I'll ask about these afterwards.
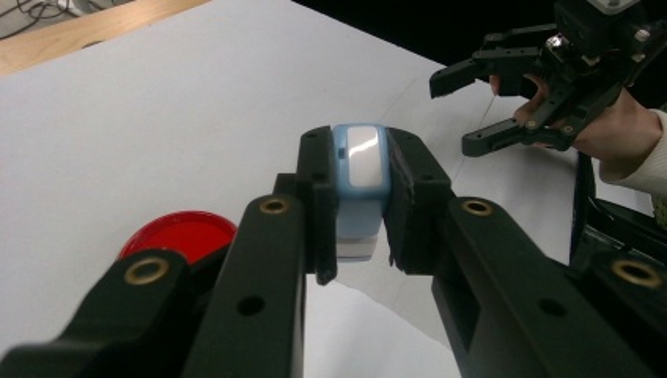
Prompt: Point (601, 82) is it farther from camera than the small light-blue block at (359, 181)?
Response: yes

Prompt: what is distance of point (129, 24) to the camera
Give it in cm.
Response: approximately 41.9 centimeters

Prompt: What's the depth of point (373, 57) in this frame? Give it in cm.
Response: approximately 43.8 centimeters

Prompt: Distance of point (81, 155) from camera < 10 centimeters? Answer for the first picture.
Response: no

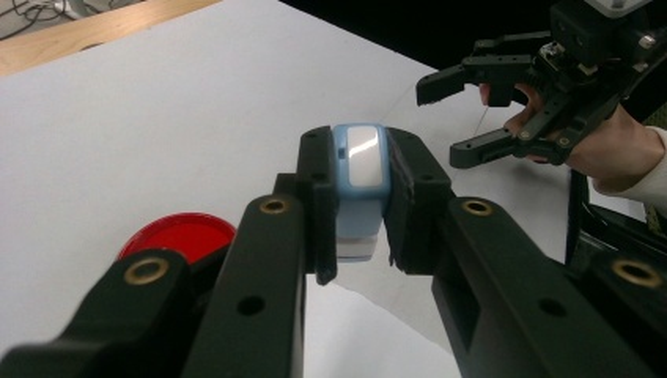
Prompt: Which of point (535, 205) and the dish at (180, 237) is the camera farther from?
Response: point (535, 205)

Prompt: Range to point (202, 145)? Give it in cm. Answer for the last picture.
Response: approximately 29.1 centimeters

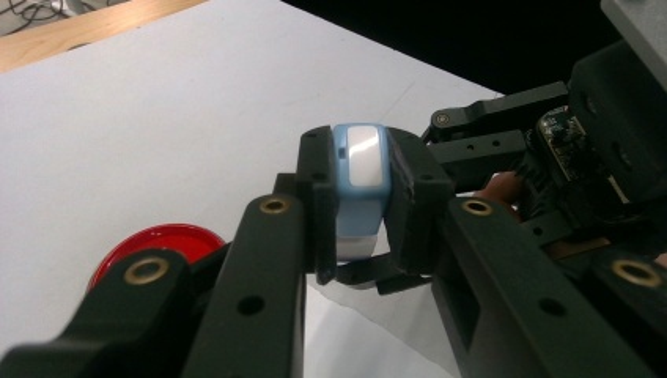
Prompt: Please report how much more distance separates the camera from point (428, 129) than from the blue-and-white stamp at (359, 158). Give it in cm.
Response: approximately 5.1 centimeters

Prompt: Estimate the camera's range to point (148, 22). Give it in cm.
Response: approximately 42.5 centimeters

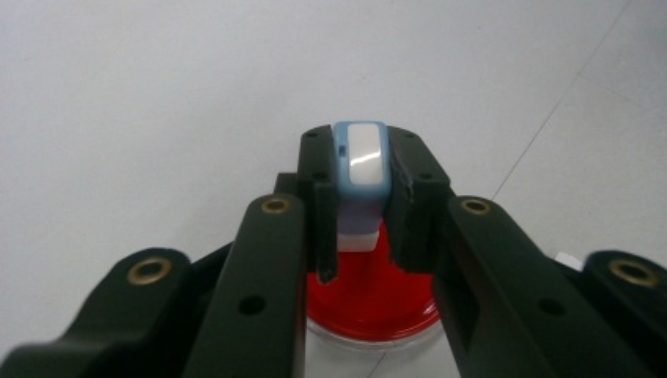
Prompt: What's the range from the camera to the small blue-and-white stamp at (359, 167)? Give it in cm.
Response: approximately 9.9 centimeters

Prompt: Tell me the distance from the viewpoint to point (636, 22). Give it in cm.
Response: approximately 20.4 centimeters

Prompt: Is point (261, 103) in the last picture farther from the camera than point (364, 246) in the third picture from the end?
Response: yes

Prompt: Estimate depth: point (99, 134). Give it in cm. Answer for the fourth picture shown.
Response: approximately 16.0 centimeters

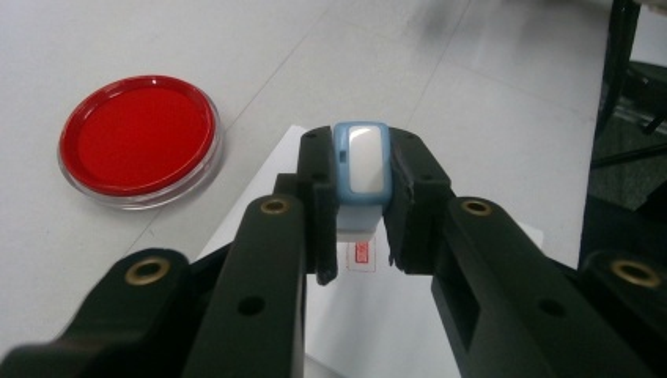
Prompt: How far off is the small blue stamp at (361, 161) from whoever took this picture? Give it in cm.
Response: approximately 10.2 centimeters

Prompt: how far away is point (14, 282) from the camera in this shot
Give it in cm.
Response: approximately 15.1 centimeters

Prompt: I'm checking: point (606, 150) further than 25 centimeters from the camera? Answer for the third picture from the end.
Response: no

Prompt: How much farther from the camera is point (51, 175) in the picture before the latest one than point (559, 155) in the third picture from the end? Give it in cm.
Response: 2.6 centimeters

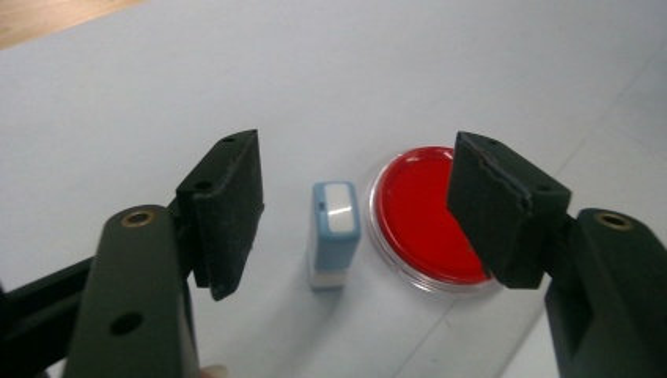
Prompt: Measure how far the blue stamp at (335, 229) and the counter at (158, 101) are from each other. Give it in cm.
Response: approximately 15.1 centimeters

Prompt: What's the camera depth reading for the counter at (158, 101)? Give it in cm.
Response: approximately 20.4 centimeters

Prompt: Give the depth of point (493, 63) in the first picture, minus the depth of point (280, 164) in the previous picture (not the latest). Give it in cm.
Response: 10.2 centimeters

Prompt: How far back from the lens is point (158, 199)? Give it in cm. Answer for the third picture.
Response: approximately 24.2 centimeters

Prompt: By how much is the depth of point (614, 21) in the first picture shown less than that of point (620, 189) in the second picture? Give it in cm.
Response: 7.6 centimeters

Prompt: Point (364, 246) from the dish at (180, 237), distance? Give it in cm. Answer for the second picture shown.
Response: approximately 14.6 centimeters

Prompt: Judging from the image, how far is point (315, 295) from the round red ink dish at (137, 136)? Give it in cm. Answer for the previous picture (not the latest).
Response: approximately 12.3 centimeters

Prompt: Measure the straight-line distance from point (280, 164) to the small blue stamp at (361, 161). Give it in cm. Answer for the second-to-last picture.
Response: approximately 9.0 centimeters

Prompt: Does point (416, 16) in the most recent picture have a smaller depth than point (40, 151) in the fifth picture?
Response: no

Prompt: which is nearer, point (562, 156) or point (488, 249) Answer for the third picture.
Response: point (488, 249)

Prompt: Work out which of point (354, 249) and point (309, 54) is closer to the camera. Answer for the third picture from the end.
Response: point (354, 249)

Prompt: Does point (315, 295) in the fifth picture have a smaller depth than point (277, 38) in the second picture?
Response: yes

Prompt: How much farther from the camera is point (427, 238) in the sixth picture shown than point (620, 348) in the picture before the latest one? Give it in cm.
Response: 11.4 centimeters

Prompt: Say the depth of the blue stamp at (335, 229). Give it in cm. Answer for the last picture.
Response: approximately 11.9 centimeters

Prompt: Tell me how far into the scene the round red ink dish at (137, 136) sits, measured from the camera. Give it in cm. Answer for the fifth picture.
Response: approximately 17.7 centimeters

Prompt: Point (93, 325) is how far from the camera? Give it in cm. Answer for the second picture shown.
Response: approximately 4.9 centimeters

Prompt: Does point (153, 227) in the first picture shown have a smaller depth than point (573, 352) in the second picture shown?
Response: no

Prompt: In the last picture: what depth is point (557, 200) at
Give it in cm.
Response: approximately 7.6 centimeters

